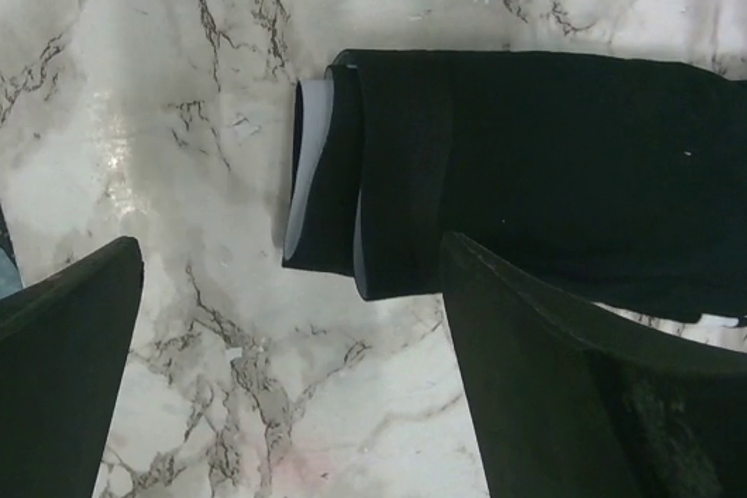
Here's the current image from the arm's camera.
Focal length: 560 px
Does the fabric located at <599, 171> appear on the left or right relative to the tool tip?
right
If the hand keeps moving straight where it points, how far until the fingertips are level with the fabric located at <599, 171> in cm? No need to be exact. Number only.
4
